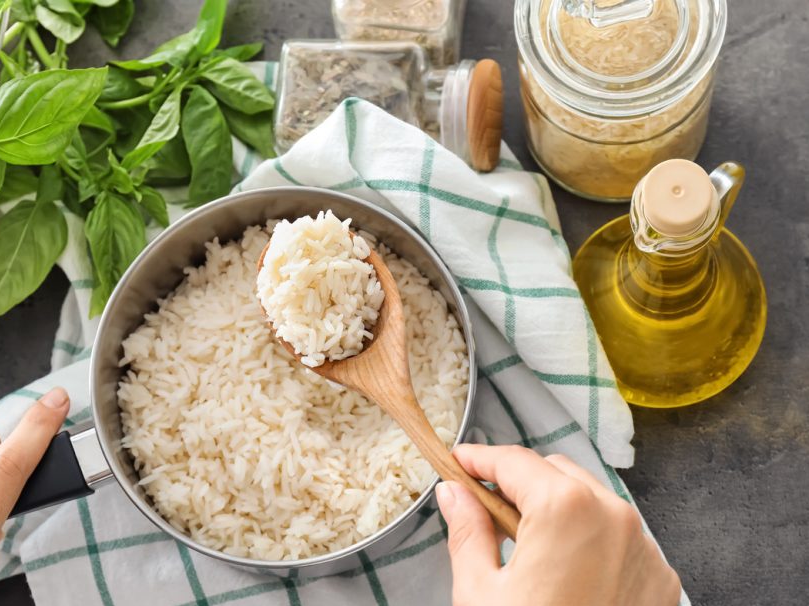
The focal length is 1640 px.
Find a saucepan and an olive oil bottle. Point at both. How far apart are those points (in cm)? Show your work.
Saucepan: at (146, 293), depth ≈ 79.8 cm
Olive oil bottle: at (675, 288), depth ≈ 74.1 cm
Difference across the image ≈ 24.4 cm
Depth difference = 79.8 - 74.1 = 5.7 cm
Straight-line distance = √(difference across the image² + depth difference²) = √(24.4² + 5.7²) = 25.1 cm
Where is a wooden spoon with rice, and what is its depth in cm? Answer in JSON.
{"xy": [398, 389], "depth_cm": 73.2}
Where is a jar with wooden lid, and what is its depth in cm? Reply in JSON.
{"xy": [392, 91], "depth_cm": 79.1}
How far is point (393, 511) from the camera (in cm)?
75.0
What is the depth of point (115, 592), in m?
0.81
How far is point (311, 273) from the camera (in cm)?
72.8
